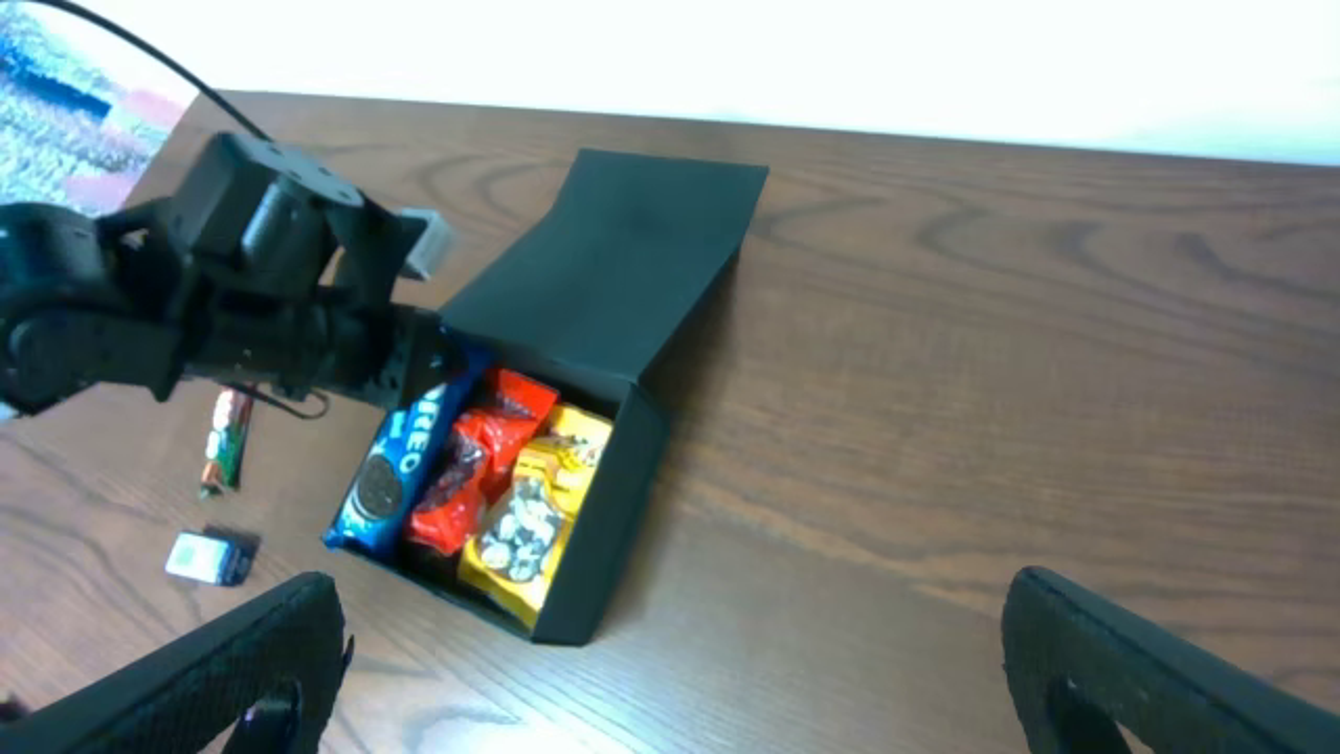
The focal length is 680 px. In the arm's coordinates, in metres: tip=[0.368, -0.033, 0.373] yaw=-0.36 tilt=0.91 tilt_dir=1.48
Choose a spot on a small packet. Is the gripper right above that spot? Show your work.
Small packet: at (495, 428)
Where the gripper would land: (864, 672)
Offset right in the image ≈ -0.250 m
Offset up in the image ≈ 0.170 m
Image right, in the arm's axes = (cos(yaw), sin(yaw)) = (cos(-0.36), sin(-0.36)) = (0.936, -0.352)
Image up, in the arm's axes = (-sin(yaw), cos(yaw)) = (0.352, 0.936)
Move = offset right * image right + offset up * image up = -0.250 * (0.936, -0.352) + 0.170 * (0.352, 0.936) = (-0.174, 0.247) m
Target = tip + move = (0.368, -0.033) + (-0.174, 0.247) = (0.194, 0.214) m
Distance to move = sqrt((-0.174)^2 + 0.247^2) = 0.302 m
Lined up (within 0.02 m)? 0.302 >= 0.02, so no
